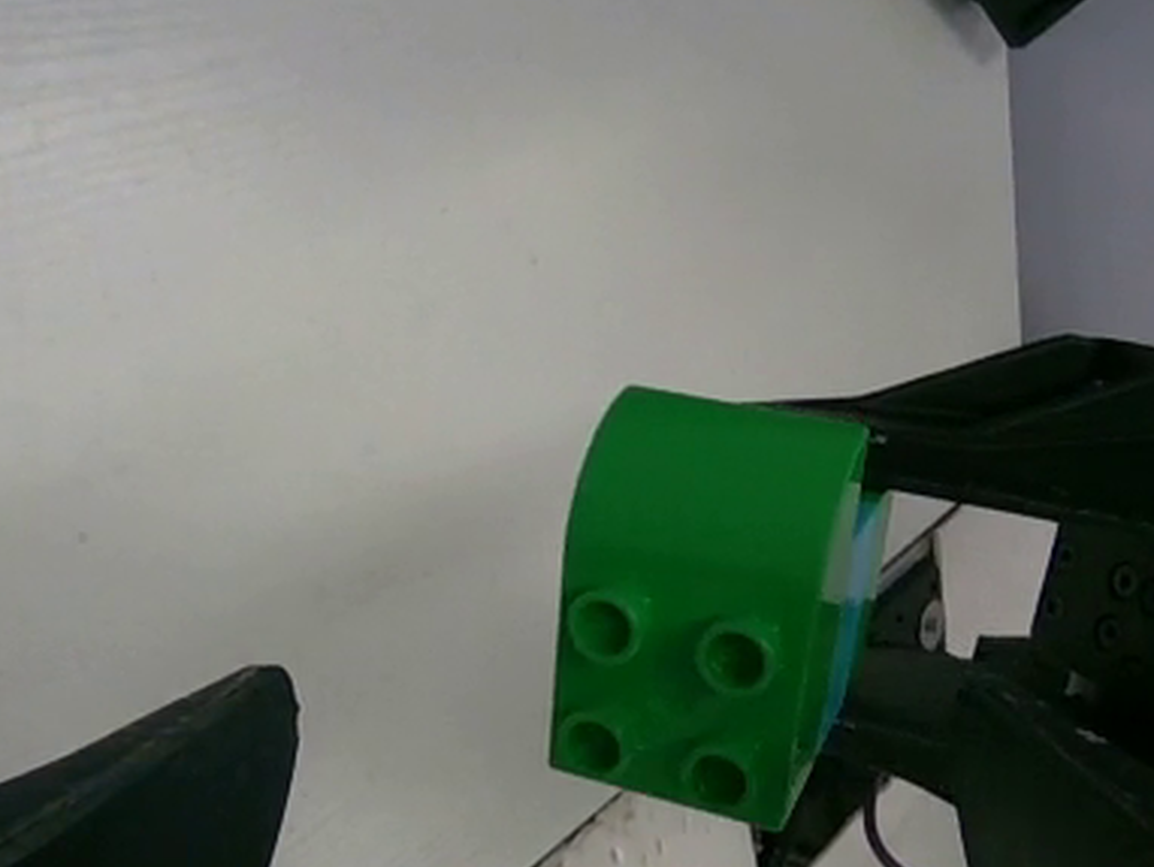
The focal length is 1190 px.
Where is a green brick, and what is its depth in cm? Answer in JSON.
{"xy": [720, 551], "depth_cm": 13.2}
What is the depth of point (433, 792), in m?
0.41
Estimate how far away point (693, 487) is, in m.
0.13
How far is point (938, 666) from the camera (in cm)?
20.6
